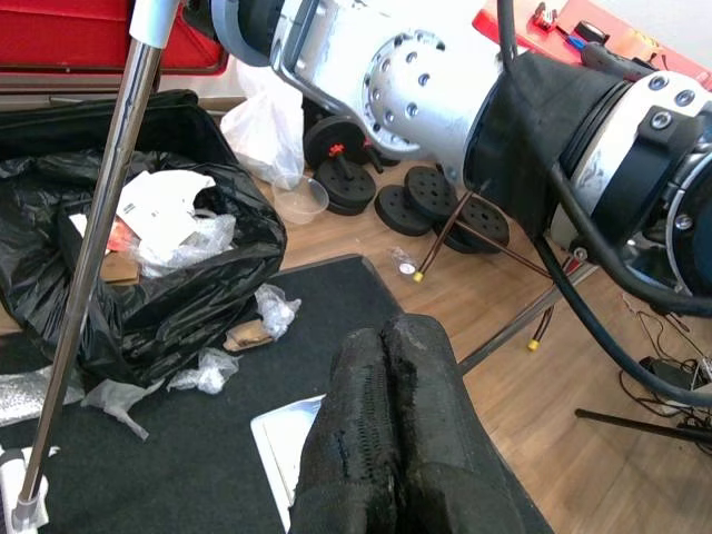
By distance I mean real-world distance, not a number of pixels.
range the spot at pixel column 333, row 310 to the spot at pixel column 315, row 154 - 475 mm
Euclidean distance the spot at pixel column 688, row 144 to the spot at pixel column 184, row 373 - 811 mm
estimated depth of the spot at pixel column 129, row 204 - 777 mm
